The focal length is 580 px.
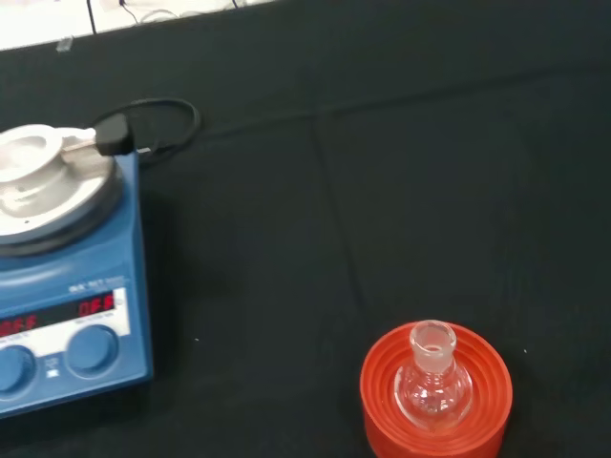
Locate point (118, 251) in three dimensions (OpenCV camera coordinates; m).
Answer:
(-0.155, 0.018, 0.481)

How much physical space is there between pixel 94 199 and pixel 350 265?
0.23 m

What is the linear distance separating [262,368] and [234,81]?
0.44 m

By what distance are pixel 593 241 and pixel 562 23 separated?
39.7 centimetres

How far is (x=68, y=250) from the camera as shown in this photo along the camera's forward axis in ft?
1.59

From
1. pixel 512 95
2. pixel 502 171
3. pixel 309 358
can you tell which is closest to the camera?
pixel 309 358

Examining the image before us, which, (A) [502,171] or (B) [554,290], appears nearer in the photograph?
(B) [554,290]

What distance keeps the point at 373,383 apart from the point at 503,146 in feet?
1.09

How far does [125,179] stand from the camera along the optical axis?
1.796 feet

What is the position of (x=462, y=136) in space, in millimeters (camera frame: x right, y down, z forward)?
(165, -100, 627)

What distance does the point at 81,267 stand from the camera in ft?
1.56

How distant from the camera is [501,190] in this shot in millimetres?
562

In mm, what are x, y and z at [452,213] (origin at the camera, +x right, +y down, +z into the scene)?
(135, -16, 548)

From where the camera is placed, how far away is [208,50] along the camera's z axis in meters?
0.83

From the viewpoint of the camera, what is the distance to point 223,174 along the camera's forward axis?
0.63 metres

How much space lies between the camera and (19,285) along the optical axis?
469 millimetres

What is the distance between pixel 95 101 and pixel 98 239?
0.35 metres

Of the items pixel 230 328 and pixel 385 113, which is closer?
pixel 230 328

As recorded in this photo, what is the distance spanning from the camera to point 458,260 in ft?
1.66

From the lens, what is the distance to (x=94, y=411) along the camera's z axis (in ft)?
1.46

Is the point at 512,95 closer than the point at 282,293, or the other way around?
the point at 282,293

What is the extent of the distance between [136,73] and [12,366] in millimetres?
496

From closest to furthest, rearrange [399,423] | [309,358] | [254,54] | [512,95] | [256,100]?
[399,423]
[309,358]
[512,95]
[256,100]
[254,54]
